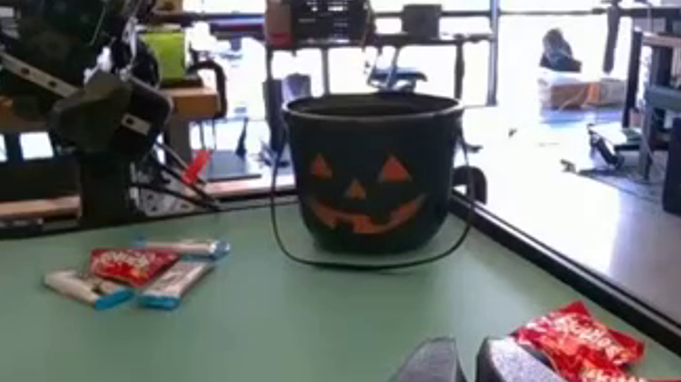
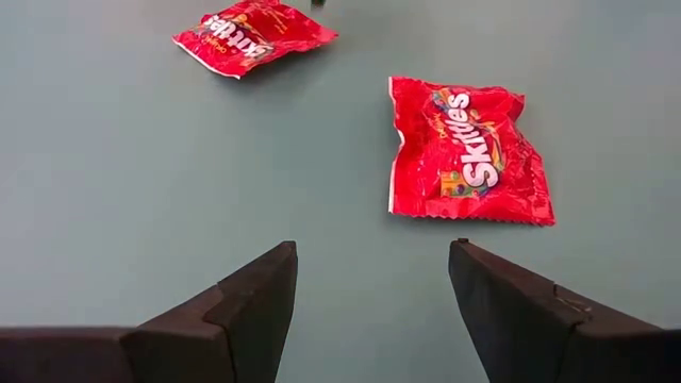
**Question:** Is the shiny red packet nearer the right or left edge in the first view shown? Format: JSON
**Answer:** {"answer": "left"}

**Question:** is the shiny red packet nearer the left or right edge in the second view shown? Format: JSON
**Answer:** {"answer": "right"}

